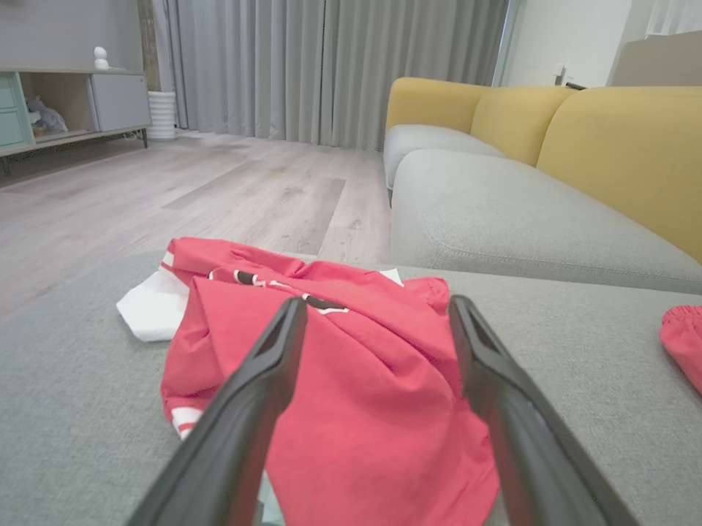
From where the picture was taken, the point at (322, 356) is about nineteen centimetres away.
The jersey at (361, 380) is at a depth of eighteen centimetres.
Between the point at (697, 247) and the point at (208, 77), the object deeper in the scene is the point at (208, 77).
The point at (621, 42) lies at roughly one hundred forty-eight centimetres from the camera.
The camera sees the point at (125, 319) at a depth of twenty-seven centimetres.
The distance between the camera and the point at (469, 86) comes out to two hundred fifty-eight centimetres.
The estimated depth of the point at (529, 193) from the camera is eighty-four centimetres.
